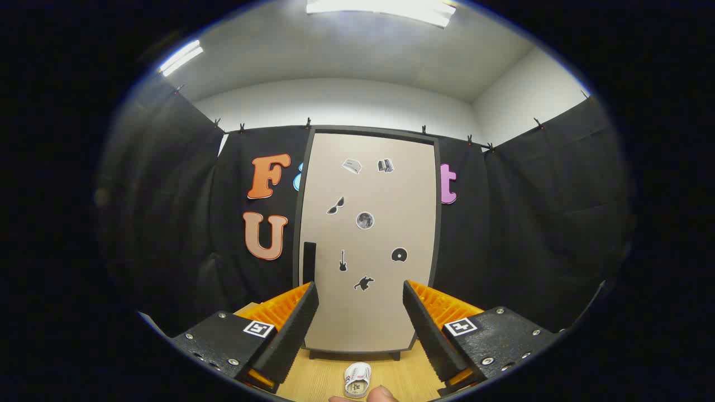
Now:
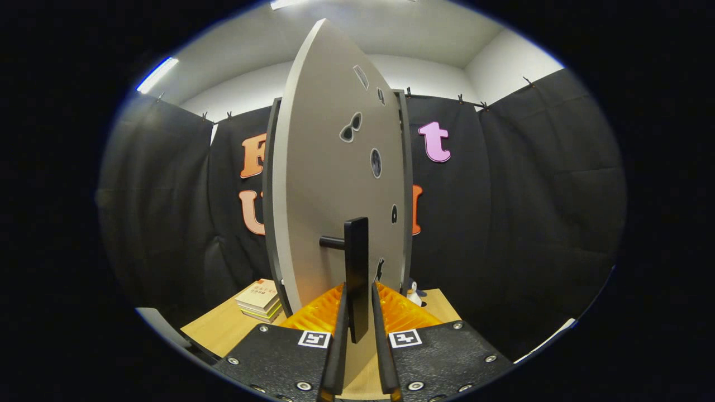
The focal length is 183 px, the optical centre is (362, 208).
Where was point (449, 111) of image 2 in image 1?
[458, 153]
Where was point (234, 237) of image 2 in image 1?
[232, 257]
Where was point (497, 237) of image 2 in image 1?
[492, 273]
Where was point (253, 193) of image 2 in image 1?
[260, 216]
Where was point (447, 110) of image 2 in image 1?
[456, 151]
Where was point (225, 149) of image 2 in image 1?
[234, 164]
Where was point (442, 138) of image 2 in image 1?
[450, 181]
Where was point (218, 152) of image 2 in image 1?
[225, 166]
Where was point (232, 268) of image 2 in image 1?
[226, 286]
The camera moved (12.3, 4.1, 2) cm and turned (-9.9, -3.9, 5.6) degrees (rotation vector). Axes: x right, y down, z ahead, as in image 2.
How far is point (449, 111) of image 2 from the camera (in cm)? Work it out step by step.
Same point in image 1: (458, 153)
Lens distortion: too large to triangulate
Depth: about 93.6 cm
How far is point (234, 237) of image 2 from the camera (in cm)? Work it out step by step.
Same point in image 1: (232, 257)
Lens distortion: too large to triangulate
Depth: about 97.8 cm
